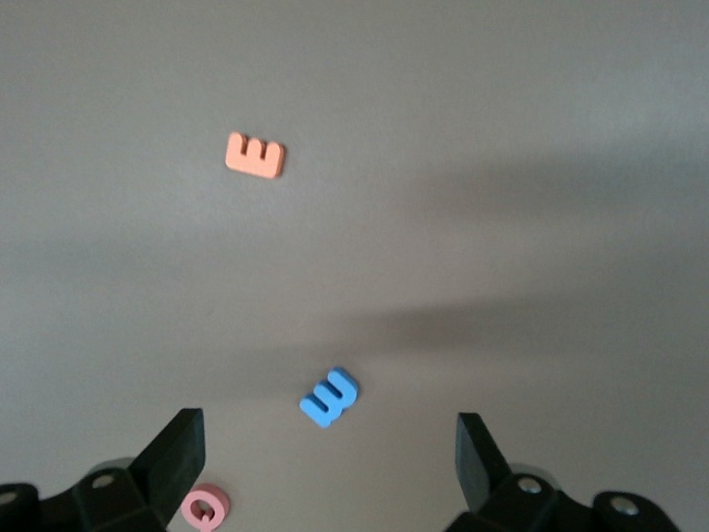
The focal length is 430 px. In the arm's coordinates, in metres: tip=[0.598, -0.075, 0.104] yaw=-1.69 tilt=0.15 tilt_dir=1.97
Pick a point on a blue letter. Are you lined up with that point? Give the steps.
Blue letter: at (329, 397)
Where the gripper would land: (364, 340)
Offset right in the picture ≈ -0.023 m
Offset up in the picture ≈ -0.037 m
Picture right, in the arm's axes = (cos(yaw), sin(yaw)) = (cos(-1.69), sin(-1.69)) = (-0.119, -0.993)
Picture up, in the arm's axes = (-sin(yaw), cos(yaw)) = (0.993, -0.119)
Move = offset right · picture right + offset up · picture up = -0.023 · (-0.119, -0.993) + (-0.037) · (0.993, -0.119) = (-0.034, 0.027) m
New position = tip + move = (0.598, -0.075) + (-0.034, 0.027) = (0.564, -0.048) m
Length of the move = √((-0.034)² + 0.027²) = 0.043 m
Lined up (within 0.02 m)? 0.043 ≥ 0.02, so no
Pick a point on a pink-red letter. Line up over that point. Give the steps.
Pink-red letter: at (203, 507)
Where the gripper would land: (364, 340)
Offset right in the picture ≈ -0.122 m
Offset up in the picture ≈ -0.131 m
Picture right, in the arm's axes = (cos(yaw), sin(yaw)) = (cos(-1.69), sin(-1.69)) = (-0.119, -0.993)
Picture up, in the arm's axes = (-sin(yaw), cos(yaw)) = (0.993, -0.119)
Move = offset right · picture right + offset up · picture up = -0.122 · (-0.119, -0.993) + (-0.131) · (0.993, -0.119) = (-0.116, 0.137) m
New position = tip + move = (0.598, -0.075) + (-0.116, 0.137) = (0.482, 0.062) m
Length of the move = √((-0.116)² + 0.137²) = 0.180 m
Lined up already (within 0.02 m)? 0.180 ≥ 0.02, so no
